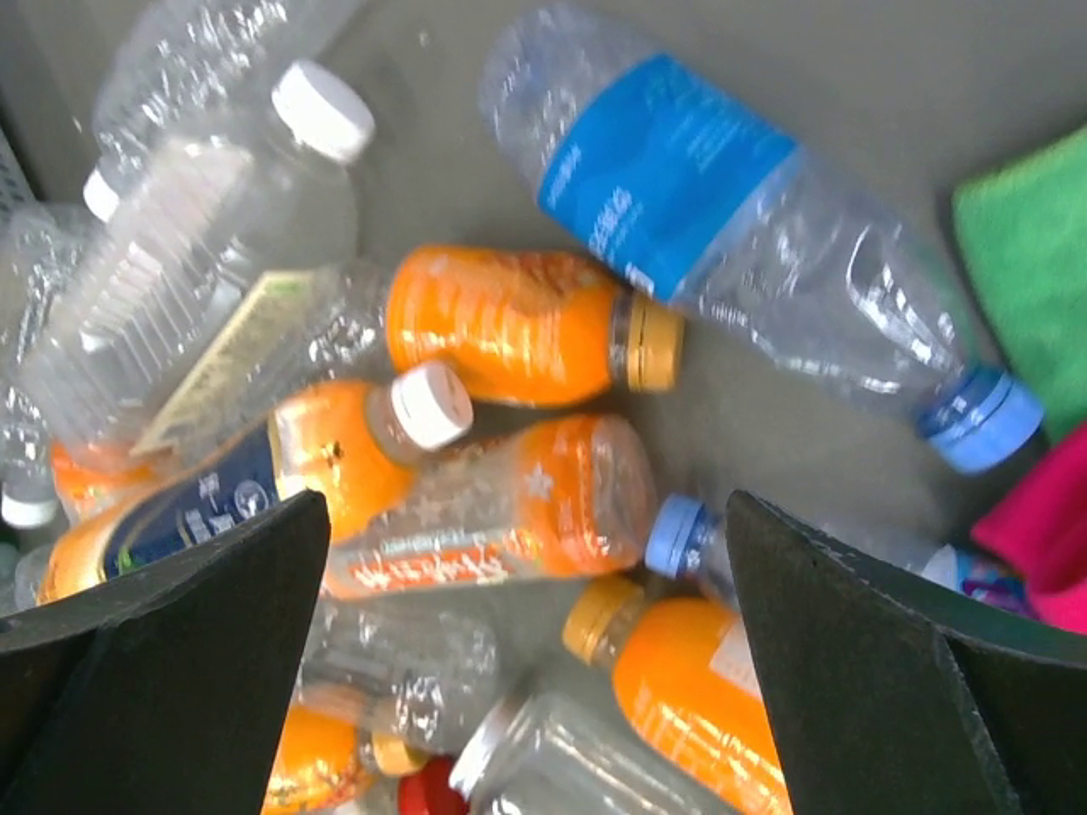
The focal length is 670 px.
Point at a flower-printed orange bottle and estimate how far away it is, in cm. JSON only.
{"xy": [556, 501], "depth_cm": 25.2}
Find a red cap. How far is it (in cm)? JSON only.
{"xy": [425, 790], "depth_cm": 34.7}
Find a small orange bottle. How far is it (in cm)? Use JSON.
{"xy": [673, 654], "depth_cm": 26.0}
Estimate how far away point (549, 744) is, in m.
0.30
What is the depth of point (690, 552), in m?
0.26
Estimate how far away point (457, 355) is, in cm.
25.9
